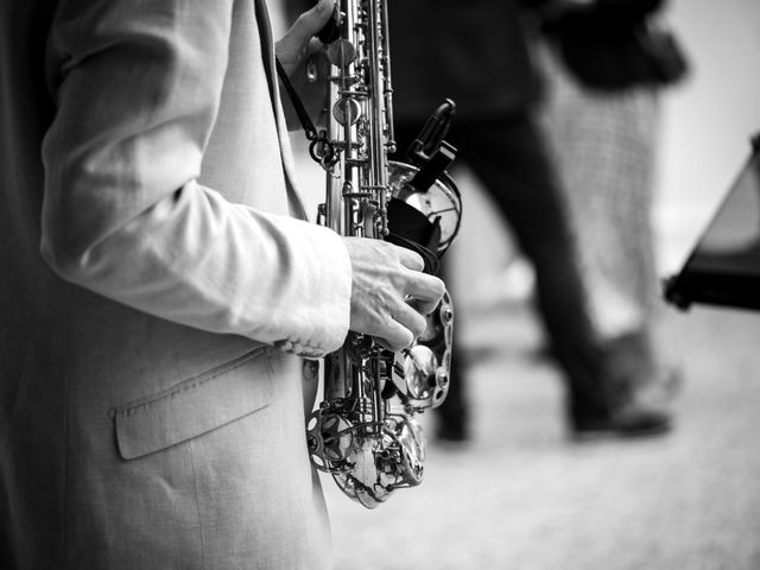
wondering how long the shoe at (622, 424) is Answer: roughly 24 cm
Can you tell how far the shoe at (622, 424) is from the camera? Answer: roughly 362 cm
Next, the distance between the shoe at (622, 424) and the dark trousers at (540, 244). Answer: roughly 47 cm
